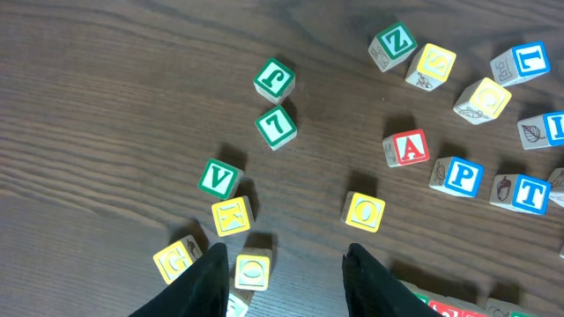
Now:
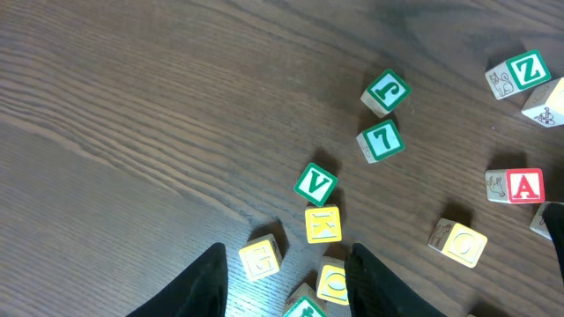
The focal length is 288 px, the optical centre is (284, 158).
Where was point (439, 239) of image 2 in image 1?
[345, 211]
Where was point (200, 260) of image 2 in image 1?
on the gripper
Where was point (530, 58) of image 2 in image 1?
[397, 30]
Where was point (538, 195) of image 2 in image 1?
[422, 153]
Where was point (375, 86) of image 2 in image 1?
[261, 76]
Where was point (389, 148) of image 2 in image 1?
[282, 132]
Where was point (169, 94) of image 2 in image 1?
[70, 115]
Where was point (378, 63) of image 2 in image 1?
[269, 55]
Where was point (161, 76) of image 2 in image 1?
[59, 98]
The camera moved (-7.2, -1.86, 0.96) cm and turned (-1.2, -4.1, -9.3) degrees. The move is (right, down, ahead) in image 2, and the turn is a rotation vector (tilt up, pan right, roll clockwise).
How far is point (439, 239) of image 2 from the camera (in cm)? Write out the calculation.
In image 1: (345, 211)
Lens distortion: small
Without the rotation = (345, 211) rotated by (1.2, 4.1, 9.3) degrees = (357, 217)
Disparity in x = 357 - 439 = -82 px
Pixels from centre = 357 - 284 = 73 px
Depth = (focal length × move right - pixels from centre × move ahead) / disparity = (288 × (-7.2) - 73 × 0.96) / (-82) = (-2073.6 - 70.08) / (-82) = -2143.68 / (-82) = 26.1 cm
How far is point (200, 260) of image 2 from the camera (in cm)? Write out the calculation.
In image 1: it moves with the camera, so can't triangulate
Depth ≈ 8.1 cm
